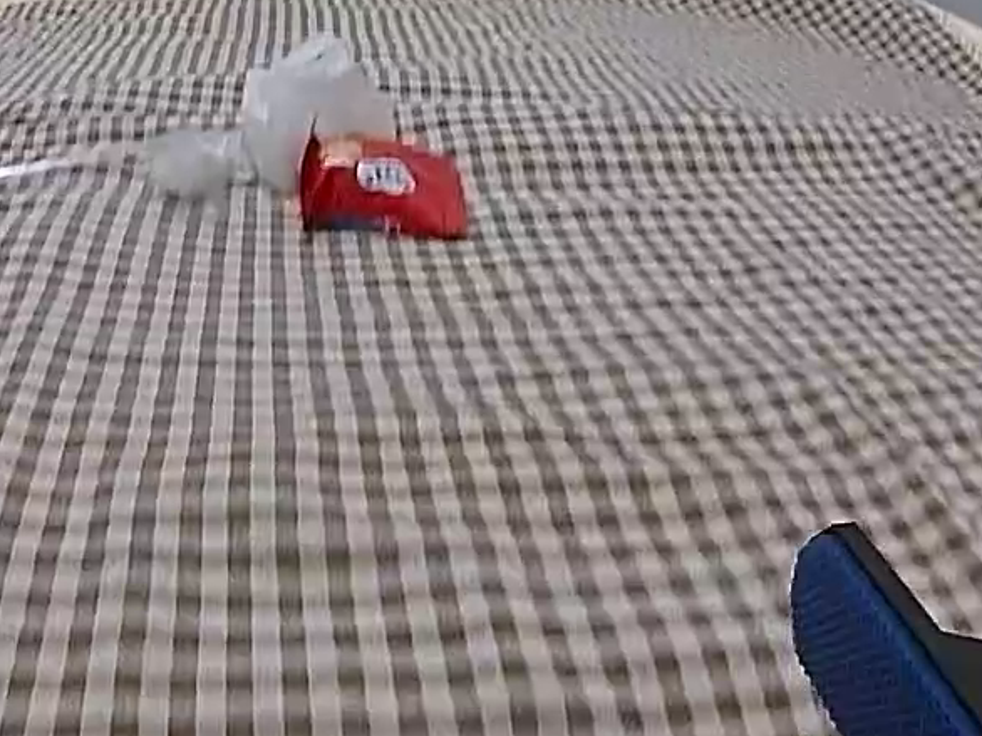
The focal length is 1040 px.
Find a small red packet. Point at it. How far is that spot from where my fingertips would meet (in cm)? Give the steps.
Where the fingertips would meet: pixel (390, 530), depth ≈ 12.9 cm
Small red packet: pixel (356, 183), depth ≈ 46.4 cm
Ahead = object depth − fingertip depth = 46.4 − 12.9 = 33.5 cm
Right of the fingertips ≈ -1.3 cm
Down from the fingertips ≈ -6.4 cm
Total distance = √(ahead² + right² + down²) = √(33.5² + (-1.3)² + (-6.4)²) = 34.1 cm
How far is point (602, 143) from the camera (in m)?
0.53
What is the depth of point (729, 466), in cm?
29.8
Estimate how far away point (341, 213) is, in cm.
46.4
